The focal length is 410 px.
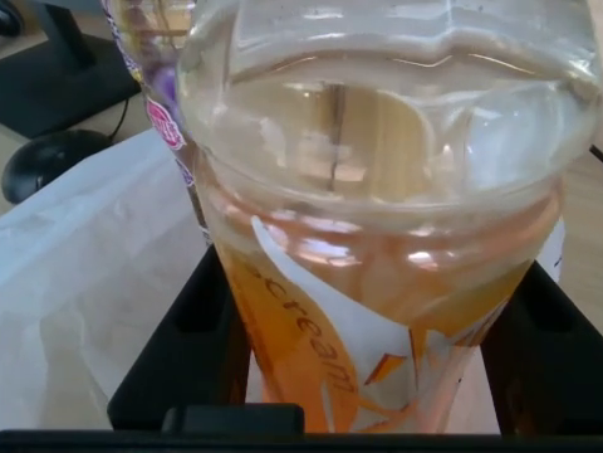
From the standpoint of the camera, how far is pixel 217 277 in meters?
0.094

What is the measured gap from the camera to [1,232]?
0.182m

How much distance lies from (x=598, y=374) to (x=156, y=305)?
0.201 metres

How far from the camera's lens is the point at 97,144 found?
0.346 m

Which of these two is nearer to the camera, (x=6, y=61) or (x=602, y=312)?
(x=602, y=312)

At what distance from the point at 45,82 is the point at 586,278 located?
0.534 metres

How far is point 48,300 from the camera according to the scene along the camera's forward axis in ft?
0.584

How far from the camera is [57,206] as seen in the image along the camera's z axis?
7.39 inches

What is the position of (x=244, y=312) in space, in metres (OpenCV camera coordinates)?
(-0.011, 0.017, 0.082)

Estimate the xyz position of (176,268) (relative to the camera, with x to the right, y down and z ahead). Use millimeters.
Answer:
(-66, 23, 224)

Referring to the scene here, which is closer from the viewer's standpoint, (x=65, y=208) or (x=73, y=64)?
(x=65, y=208)

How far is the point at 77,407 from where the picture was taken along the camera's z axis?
7.59 inches

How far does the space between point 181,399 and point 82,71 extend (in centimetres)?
50.1

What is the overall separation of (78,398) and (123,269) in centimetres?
6.1

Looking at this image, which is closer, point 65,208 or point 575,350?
point 575,350

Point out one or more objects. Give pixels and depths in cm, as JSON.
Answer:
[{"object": "bag", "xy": [69, 263], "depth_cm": 17.9}]

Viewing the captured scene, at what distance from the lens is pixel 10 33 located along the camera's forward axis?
2.025 ft

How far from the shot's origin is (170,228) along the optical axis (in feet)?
0.698
